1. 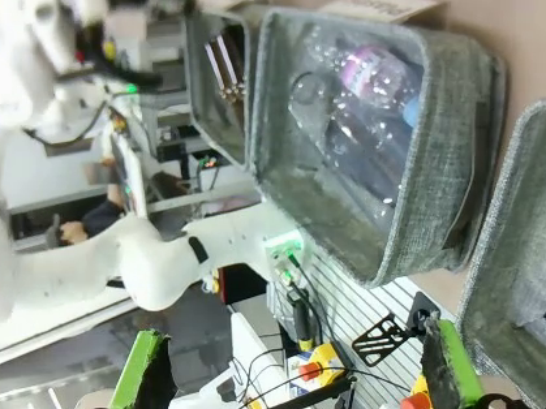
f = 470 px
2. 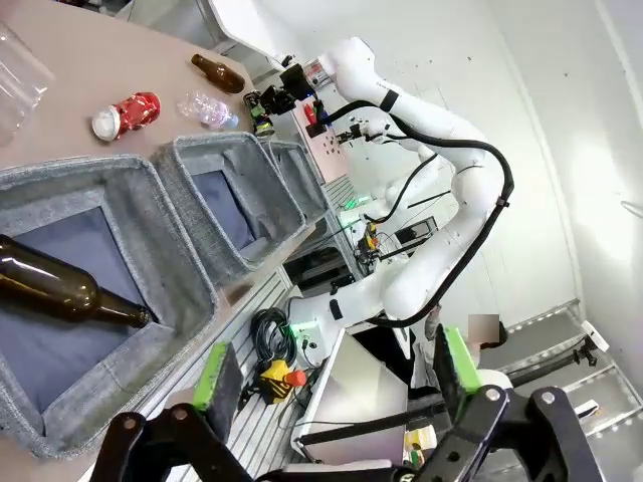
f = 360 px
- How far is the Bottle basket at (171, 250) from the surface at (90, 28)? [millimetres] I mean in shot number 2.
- 421mm
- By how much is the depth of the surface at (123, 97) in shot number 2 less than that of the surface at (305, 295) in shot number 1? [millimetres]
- 555mm
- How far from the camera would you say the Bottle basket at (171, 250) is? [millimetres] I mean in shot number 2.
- 425mm
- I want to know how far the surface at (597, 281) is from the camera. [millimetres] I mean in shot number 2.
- 2717mm
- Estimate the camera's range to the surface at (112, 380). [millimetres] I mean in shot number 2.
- 321mm
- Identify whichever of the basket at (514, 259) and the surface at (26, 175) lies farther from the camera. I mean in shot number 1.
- The surface at (26, 175)
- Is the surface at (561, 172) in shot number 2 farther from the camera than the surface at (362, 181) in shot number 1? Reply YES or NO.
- YES
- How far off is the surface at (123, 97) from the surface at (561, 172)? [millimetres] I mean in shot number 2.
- 3504mm
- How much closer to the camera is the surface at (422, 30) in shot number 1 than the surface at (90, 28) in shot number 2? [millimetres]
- 102mm
